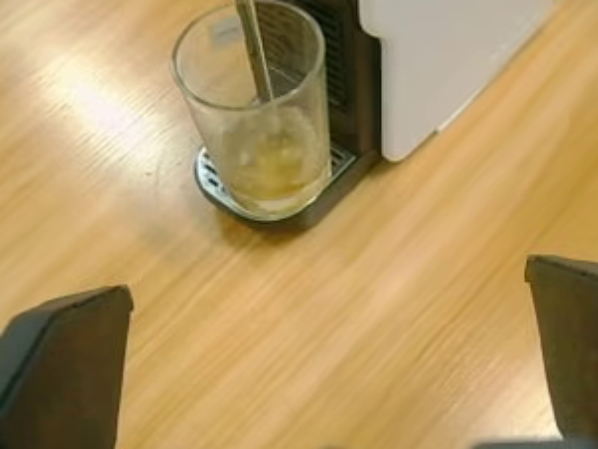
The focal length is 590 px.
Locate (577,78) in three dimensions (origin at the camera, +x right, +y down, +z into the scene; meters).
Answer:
(0.187, -0.097, 0.410)

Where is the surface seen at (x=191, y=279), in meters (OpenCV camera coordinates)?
(-0.064, 0.033, 0.355)

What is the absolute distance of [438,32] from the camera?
328 millimetres

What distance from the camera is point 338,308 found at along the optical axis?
1.087 ft

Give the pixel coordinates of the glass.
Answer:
(255,104)

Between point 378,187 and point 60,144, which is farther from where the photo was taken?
point 60,144

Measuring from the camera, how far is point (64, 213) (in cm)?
39.4

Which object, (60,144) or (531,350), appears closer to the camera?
(531,350)

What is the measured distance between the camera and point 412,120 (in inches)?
14.20

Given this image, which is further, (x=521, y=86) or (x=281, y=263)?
(x=521, y=86)

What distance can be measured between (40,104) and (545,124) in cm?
35.0

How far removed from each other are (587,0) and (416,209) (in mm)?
222

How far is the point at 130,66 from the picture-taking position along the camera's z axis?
1.529 ft

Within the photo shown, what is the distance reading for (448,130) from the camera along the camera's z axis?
397mm

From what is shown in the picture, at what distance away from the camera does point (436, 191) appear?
1.212 ft

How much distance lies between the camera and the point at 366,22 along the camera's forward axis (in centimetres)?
28.5

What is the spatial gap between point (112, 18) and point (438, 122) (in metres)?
0.273

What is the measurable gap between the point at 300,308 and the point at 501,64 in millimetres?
219
